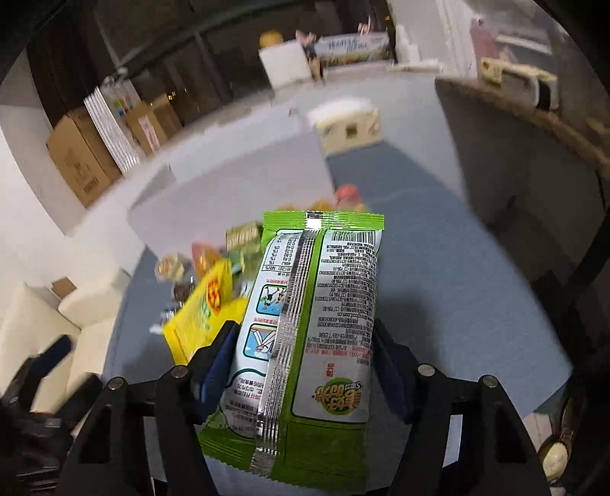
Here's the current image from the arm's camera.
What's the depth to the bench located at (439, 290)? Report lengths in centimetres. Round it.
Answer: 19 cm
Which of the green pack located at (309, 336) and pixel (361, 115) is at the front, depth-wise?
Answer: The green pack located at (309, 336)
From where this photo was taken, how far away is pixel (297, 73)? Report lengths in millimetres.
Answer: 674 mm
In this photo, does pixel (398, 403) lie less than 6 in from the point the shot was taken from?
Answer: Yes
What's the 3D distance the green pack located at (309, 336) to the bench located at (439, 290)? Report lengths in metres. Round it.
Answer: 0.16 m
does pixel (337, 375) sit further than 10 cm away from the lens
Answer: No
